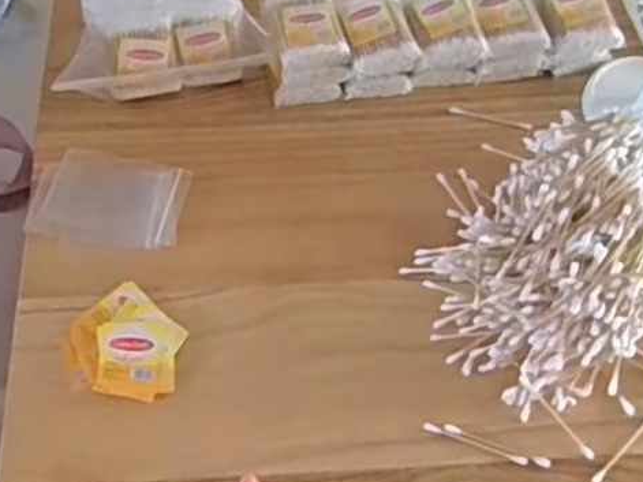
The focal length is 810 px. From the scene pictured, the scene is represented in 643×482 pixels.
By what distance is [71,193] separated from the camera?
0.614 m

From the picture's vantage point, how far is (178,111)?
665 mm

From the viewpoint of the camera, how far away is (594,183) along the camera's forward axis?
0.550 m

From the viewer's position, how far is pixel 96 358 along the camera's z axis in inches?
21.80

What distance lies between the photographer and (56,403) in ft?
1.778

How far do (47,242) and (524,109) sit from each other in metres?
0.410

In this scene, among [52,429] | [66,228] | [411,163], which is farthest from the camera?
[411,163]

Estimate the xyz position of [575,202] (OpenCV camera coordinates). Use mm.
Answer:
(173, -26, 551)

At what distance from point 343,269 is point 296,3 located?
0.762ft

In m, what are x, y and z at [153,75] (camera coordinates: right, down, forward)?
(-0.137, -0.135, 0.655)

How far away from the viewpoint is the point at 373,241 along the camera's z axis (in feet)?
2.053

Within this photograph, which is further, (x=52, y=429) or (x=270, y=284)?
(x=270, y=284)

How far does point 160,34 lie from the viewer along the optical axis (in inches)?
24.93

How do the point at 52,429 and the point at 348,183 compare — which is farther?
the point at 348,183

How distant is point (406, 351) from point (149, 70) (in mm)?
303

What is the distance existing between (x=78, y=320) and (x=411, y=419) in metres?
0.242

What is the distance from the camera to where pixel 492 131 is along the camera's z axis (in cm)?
68.5

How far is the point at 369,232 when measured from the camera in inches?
24.82

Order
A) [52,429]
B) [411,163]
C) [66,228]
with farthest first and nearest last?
[411,163], [66,228], [52,429]

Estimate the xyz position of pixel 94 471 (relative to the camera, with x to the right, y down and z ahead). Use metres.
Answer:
(-0.146, 0.148, 0.526)

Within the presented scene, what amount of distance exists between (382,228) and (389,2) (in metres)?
0.200

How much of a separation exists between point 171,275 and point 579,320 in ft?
0.943

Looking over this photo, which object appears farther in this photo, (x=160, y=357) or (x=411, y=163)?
(x=411, y=163)
